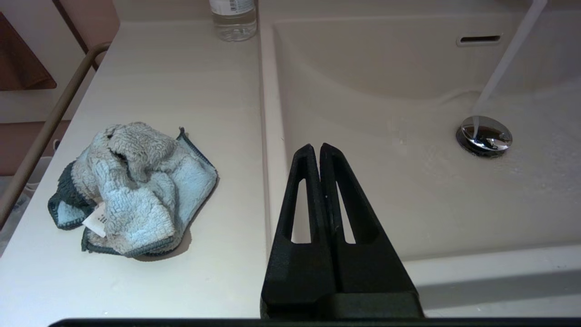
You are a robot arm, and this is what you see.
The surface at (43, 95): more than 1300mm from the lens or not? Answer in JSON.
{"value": false}

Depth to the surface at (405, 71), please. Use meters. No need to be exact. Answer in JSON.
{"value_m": 0.44}

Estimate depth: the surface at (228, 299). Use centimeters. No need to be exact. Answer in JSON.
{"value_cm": 23}

